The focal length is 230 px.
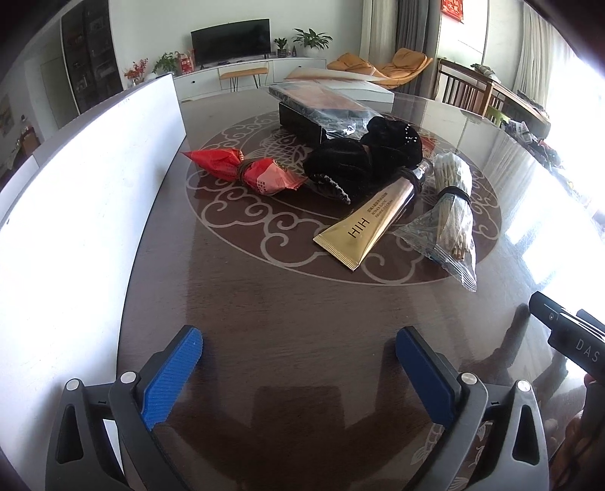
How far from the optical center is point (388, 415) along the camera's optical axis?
0.092 meters

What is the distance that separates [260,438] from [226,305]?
0.247ft

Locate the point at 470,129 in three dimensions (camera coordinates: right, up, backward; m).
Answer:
(0.393, 0.302, -0.351)

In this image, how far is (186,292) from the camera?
133 mm

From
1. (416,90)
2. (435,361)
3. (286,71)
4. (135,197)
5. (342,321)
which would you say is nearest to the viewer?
(435,361)

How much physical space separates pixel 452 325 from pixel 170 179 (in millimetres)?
275

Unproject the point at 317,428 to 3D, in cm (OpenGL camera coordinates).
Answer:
(1.0, -7.9, -9.0)

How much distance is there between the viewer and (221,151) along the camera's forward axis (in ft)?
0.584

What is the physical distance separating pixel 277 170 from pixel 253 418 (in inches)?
6.24

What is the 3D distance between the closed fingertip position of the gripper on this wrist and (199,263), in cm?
7.4

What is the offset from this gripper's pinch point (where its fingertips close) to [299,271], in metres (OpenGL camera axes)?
(0.002, 0.029, -0.011)

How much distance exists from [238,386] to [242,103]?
17.42 inches

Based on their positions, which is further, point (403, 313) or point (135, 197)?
point (135, 197)

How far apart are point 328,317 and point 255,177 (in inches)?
4.48

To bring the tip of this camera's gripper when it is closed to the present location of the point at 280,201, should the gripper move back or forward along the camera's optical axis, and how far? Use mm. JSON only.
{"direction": "forward", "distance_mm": 48}

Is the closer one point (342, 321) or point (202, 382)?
point (202, 382)

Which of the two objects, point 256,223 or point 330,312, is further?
point 256,223

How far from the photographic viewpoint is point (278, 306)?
0.128m

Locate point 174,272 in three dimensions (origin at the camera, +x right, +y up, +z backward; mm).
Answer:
(-82, -7, -142)

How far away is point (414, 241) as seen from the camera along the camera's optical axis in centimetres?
15.4

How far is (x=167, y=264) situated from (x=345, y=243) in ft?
0.398

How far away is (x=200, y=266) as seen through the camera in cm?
14.4

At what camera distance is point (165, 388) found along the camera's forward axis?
0.069m

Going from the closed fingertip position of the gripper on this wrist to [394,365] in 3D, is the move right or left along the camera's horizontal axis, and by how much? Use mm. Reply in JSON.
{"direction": "right", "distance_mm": 52}

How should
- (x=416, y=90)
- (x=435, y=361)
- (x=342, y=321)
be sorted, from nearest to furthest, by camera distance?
(x=435, y=361) < (x=342, y=321) < (x=416, y=90)

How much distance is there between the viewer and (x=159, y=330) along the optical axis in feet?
0.387

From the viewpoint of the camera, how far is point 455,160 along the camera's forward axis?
166 mm
